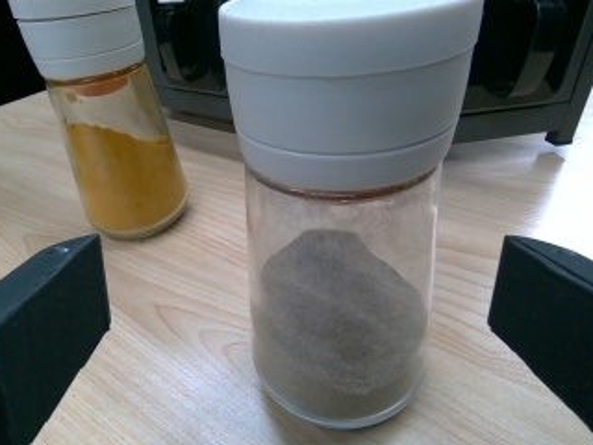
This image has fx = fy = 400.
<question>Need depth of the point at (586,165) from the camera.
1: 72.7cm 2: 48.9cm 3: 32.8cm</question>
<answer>3</answer>
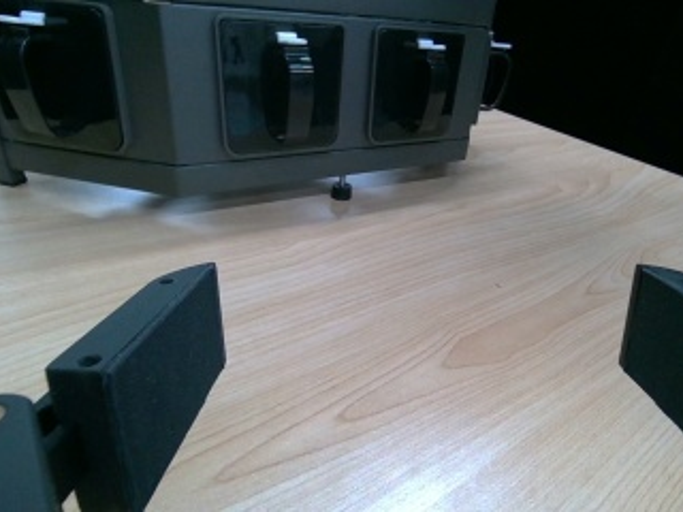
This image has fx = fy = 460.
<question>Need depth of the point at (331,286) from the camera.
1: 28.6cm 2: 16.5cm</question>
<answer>1</answer>
